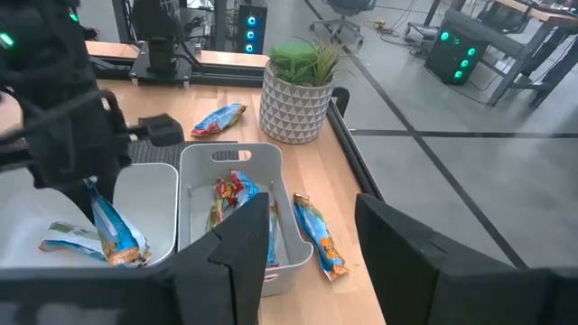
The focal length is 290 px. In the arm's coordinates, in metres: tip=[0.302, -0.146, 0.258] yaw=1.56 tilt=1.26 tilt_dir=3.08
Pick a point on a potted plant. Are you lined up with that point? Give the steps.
Potted plant: pixel (298, 86)
Spot straight below the gripper: below the picture
Error right in the picture ≈ 0.028 m
Error up in the picture ≈ 0.386 m
Picture right, in the arm's axes = (cos(yaw), sin(yaw)) = (cos(1.56), sin(1.56)) = (0.011, 1.000)
Picture up, in the arm's axes = (-sin(yaw), cos(yaw)) = (-1.000, 0.011)
Move = error right * picture right + error up * picture up = 0.028 * (0.011, 1.000) + 0.386 * (-1.000, 0.011) = (-0.386, 0.032) m
Target = tip + move = (0.302, -0.146) + (-0.386, 0.032) = (-0.084, -0.114) m
Distance to move = sqrt((-0.386)^2 + 0.032^2) = 0.387 m
Lined up (within 0.02 m)? 0.387 >= 0.02, so no
